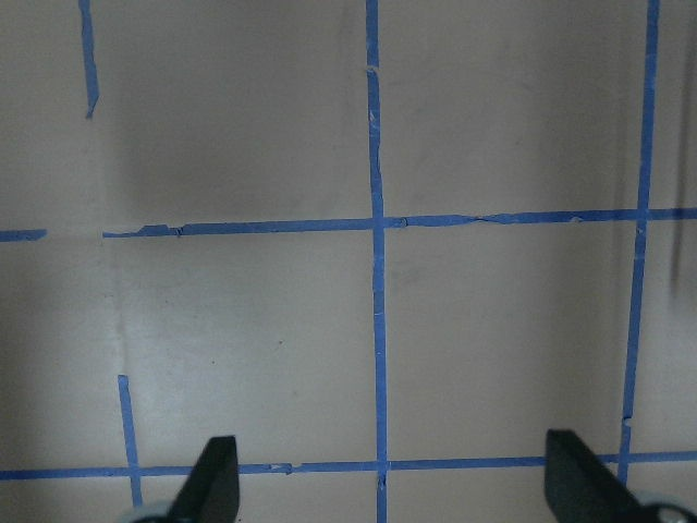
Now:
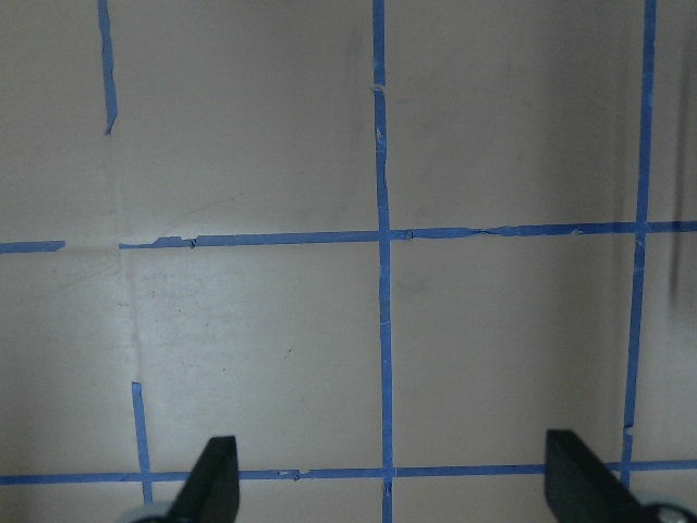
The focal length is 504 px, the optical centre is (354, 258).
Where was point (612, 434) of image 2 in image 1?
[610, 425]
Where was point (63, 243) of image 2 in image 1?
[45, 232]
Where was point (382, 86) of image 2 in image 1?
[376, 67]
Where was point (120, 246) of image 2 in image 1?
[103, 235]
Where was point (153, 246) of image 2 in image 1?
[137, 235]
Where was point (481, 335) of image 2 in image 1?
[478, 325]
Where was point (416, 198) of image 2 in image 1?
[411, 185]
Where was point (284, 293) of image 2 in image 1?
[275, 283]
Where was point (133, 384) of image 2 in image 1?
[119, 377]
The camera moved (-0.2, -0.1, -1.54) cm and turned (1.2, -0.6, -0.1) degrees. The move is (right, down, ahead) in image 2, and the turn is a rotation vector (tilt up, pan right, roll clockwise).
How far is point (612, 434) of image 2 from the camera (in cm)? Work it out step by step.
Same point in image 1: (610, 425)
Lens distortion: small
Corrected for the turn = (610, 425) rotated by (-1.2, 0.6, 0.1) degrees = (618, 438)
Parallax in x = 618 - 612 = 6 px, too small to triangulate
Depth by eye ~ 50.2 cm
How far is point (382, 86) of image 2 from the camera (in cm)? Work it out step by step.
Same point in image 1: (376, 67)
Lens distortion: small
Corrected for the turn = (376, 67) rotated by (-1.2, 0.6, 0.1) degrees = (381, 79)
Parallax in y = 79 - 86 = -7 px, too small to triangulate
Depth by eye ~ 45.3 cm
